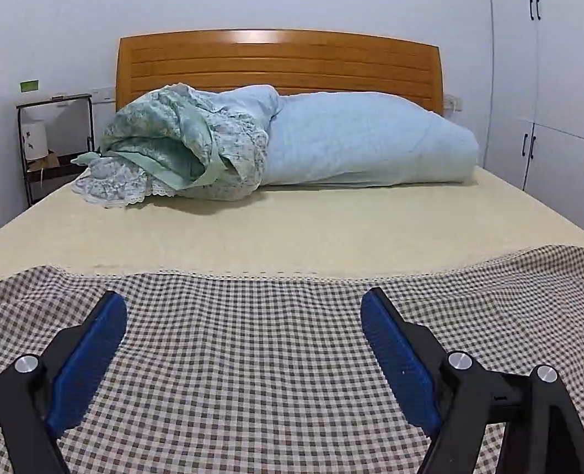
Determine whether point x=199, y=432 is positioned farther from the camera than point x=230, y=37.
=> no
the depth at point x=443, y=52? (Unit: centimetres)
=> around 162.3 cm
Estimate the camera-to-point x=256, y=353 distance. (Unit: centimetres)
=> around 42.8 cm
